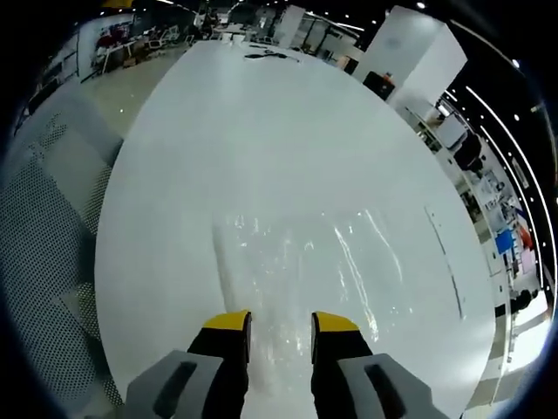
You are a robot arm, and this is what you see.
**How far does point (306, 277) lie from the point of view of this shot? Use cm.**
Roughly 17.6 cm

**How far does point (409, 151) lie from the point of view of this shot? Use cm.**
Roughly 47.8 cm

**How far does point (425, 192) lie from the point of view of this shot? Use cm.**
Roughly 37.2 cm

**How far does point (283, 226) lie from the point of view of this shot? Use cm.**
Roughly 19.5 cm

